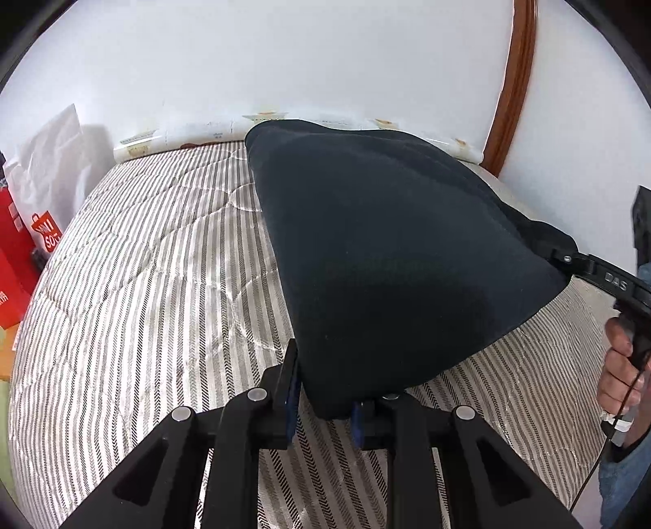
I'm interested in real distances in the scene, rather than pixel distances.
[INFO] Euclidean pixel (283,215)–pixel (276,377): 9 cm
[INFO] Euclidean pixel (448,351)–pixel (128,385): 18 cm
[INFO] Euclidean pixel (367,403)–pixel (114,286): 21 cm
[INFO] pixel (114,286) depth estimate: 16 cm
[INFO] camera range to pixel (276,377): 9 cm
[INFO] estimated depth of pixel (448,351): 9 cm
